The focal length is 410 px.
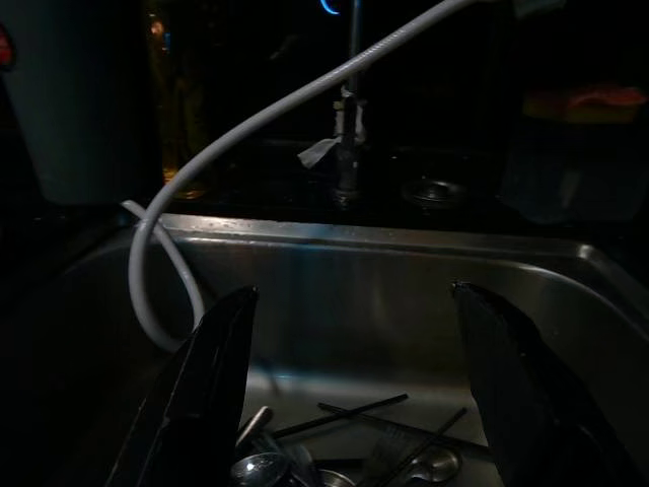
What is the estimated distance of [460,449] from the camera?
1.431ft

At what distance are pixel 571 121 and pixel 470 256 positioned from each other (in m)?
0.159

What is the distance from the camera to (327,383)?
0.511m

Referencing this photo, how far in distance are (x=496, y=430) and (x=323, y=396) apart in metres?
0.452

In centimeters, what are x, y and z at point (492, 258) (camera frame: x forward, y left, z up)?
(42.8, -17.8, -2.8)

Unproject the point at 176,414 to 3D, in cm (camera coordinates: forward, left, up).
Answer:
(6.3, 2.3, -2.8)

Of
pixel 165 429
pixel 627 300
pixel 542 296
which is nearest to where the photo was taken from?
pixel 165 429

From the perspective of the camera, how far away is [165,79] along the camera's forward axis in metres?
0.430

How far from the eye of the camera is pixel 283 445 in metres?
0.448

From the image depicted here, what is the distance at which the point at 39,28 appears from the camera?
0.369 meters

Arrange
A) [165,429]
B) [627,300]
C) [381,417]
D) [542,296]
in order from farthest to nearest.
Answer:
[381,417], [542,296], [627,300], [165,429]

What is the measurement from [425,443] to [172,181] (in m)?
0.368

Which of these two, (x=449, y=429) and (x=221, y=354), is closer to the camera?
(x=221, y=354)

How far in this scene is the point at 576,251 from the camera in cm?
42.9

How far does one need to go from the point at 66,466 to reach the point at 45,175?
29.3 centimetres

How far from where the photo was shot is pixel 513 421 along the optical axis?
0.076 meters

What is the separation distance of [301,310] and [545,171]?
0.997 feet

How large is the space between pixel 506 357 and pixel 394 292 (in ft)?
1.247

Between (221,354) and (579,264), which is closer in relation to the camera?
(221,354)

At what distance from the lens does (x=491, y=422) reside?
0.086 metres

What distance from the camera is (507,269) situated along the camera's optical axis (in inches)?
16.69

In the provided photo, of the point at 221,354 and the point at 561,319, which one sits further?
the point at 561,319

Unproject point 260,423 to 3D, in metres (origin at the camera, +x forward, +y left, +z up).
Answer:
(0.467, 0.071, -0.220)
